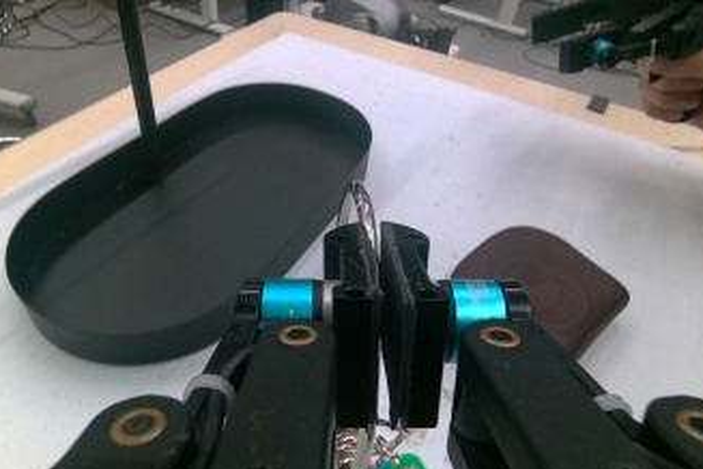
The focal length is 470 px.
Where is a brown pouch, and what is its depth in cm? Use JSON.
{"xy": [577, 295], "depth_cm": 27.6}
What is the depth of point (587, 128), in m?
0.481
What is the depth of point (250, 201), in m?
0.354
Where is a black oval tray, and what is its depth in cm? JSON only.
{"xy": [138, 244], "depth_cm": 31.3}
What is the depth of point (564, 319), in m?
0.263
